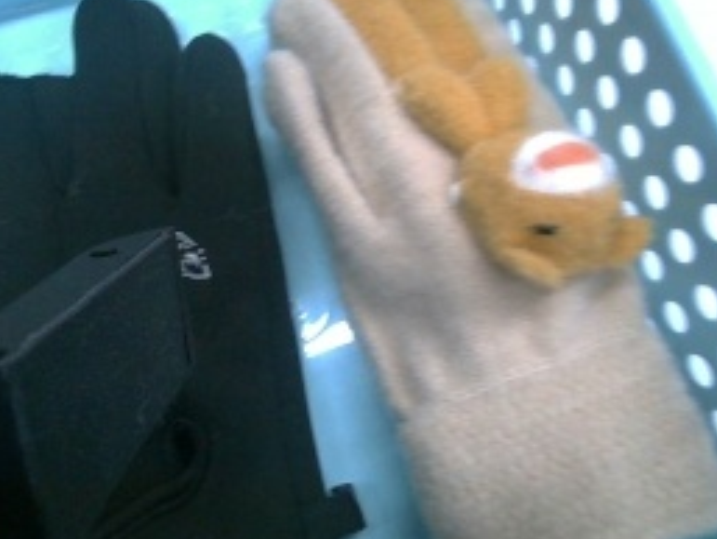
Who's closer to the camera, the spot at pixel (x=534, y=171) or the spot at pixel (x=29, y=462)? spot at pixel (x=29, y=462)
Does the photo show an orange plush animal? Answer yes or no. yes
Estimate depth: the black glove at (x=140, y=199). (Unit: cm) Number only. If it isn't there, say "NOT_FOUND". 16.9
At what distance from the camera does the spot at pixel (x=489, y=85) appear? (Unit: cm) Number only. 16.3
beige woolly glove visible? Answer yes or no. yes
